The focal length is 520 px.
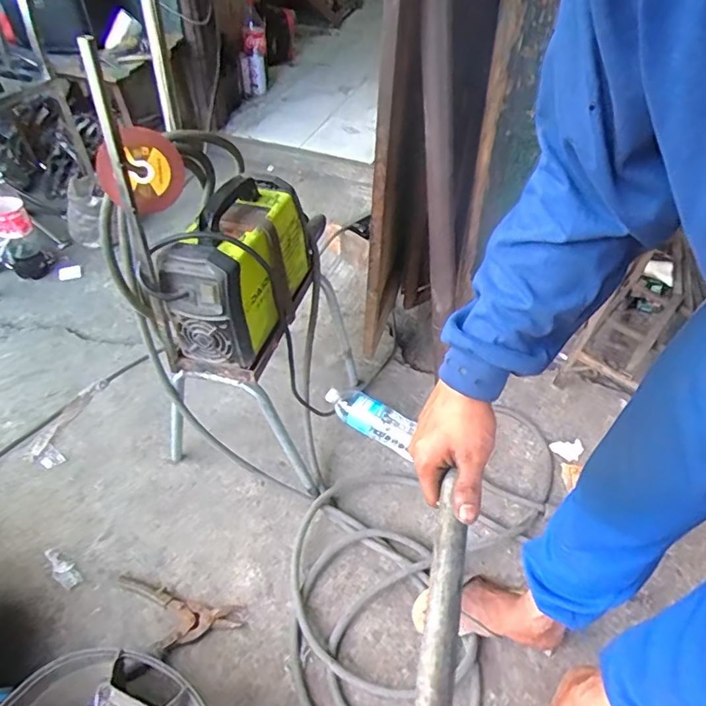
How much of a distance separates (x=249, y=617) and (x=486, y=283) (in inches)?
28.29

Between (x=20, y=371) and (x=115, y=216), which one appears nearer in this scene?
(x=115, y=216)

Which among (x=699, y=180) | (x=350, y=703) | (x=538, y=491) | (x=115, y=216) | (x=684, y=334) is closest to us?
(x=699, y=180)

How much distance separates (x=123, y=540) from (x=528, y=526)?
29.72 inches

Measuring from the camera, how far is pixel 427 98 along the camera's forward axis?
781 mm

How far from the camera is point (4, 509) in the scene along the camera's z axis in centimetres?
95.4

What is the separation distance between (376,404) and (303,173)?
1093mm

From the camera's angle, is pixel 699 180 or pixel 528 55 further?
pixel 528 55

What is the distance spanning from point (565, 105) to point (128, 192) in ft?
1.672

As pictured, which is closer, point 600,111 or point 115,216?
point 600,111

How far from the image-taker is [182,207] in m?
0.717

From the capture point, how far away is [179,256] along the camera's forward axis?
27.32 inches

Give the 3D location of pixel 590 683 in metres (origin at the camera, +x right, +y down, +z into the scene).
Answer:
(0.340, 0.473, 0.746)

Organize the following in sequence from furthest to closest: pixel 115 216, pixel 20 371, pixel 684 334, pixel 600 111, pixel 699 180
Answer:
pixel 20 371 > pixel 115 216 > pixel 684 334 > pixel 600 111 > pixel 699 180

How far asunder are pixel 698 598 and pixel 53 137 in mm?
1892

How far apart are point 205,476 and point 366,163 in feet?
4.278

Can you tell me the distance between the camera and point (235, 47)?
5.958ft

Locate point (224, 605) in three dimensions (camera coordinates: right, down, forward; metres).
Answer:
(-0.216, 0.425, 0.876)

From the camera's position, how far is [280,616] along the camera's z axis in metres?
0.874

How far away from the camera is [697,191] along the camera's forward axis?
290 millimetres

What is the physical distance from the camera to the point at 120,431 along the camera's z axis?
1104 millimetres

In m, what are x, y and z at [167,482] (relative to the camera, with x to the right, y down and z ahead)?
(-0.365, 0.256, 1.027)

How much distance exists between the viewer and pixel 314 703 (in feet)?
2.600
